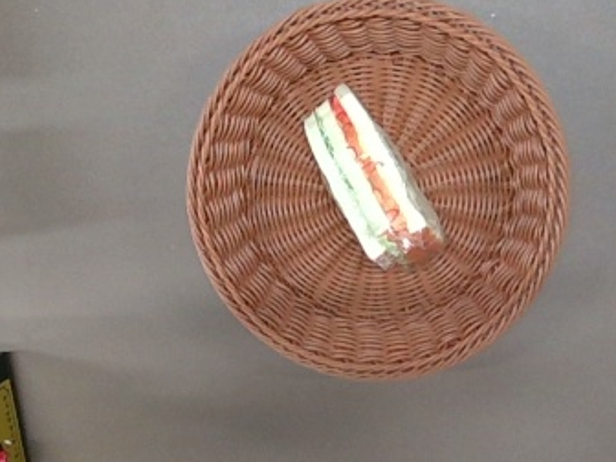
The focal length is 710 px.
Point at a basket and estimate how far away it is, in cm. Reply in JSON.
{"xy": [255, 270], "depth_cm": 59.8}
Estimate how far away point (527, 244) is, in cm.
56.4
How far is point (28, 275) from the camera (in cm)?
63.7
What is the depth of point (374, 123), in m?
0.52
